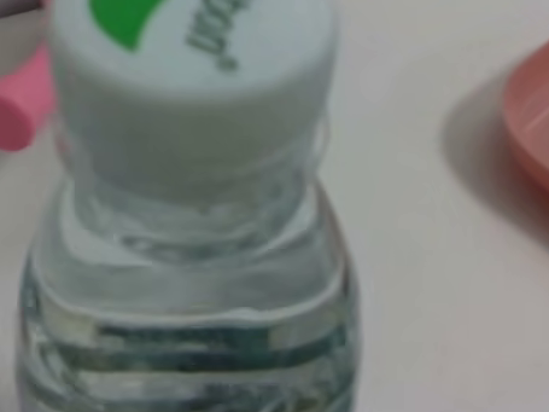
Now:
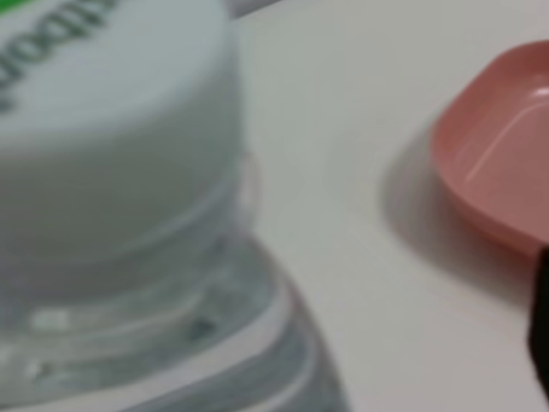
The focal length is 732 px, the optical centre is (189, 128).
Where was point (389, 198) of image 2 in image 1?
[452, 136]
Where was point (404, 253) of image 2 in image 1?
[457, 186]
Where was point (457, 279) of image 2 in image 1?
[502, 218]
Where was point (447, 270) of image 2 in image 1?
[494, 208]
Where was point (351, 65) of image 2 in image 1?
[438, 4]
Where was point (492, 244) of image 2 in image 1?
[542, 192]
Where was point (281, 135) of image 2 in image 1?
[359, 62]
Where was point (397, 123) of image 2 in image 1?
[473, 67]
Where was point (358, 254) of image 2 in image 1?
[414, 181]
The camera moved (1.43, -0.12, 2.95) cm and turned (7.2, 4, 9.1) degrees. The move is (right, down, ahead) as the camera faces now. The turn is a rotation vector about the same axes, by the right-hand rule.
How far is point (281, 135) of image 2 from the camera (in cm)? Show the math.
Same point in image 1: (359, 62)
Lens distortion: small
Corrected for the turn = (359, 62) rotated by (-7.2, -4, -9.1) degrees = (300, 133)
Disparity in x = 300 − 281 = 19 px
Pixels from centre = 300 − 189 = 111 px
Depth = (focal length × move right − pixels from centre × move ahead) / disparity = (732 × 1.43 − 111 × 2.95) / 19 = (1046.76 − 327.45) / 19 = 719.31 / 19 = 37.9 cm
